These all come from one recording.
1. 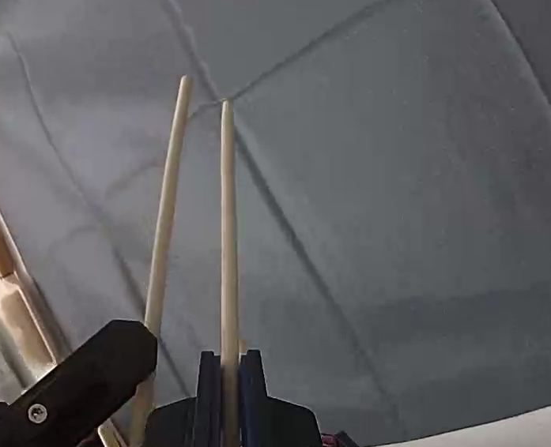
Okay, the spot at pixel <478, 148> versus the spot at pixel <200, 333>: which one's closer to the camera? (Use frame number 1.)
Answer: That's the spot at pixel <478, 148>.
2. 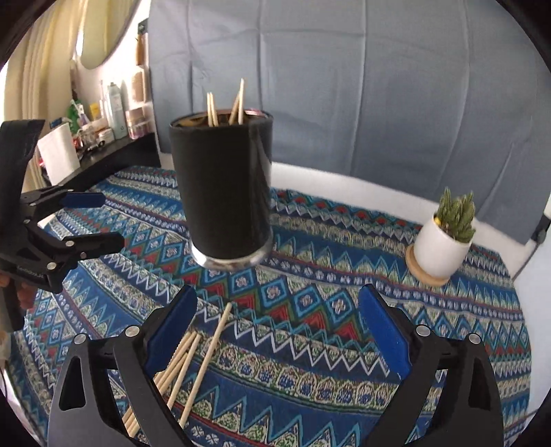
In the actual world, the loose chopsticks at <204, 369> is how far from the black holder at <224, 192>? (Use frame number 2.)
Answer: roughly 16 centimeters
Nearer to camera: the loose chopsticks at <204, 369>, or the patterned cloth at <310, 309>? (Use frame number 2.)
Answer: The nearer one is the loose chopsticks.
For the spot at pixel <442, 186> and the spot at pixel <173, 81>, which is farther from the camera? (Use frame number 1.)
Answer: It's the spot at pixel <173, 81>.
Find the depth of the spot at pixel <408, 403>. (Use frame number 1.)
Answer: The camera is 36 centimeters from the spot at pixel <408, 403>.
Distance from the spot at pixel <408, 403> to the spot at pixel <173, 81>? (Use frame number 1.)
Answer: Roughly 32 centimeters.
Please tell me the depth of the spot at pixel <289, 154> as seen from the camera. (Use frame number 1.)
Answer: The camera is 35 centimeters from the spot at pixel <289, 154>.
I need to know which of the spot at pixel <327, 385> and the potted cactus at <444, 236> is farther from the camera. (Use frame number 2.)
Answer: It's the potted cactus at <444, 236>.
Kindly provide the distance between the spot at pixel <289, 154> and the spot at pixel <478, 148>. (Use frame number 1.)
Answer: My estimate is 13 centimeters.
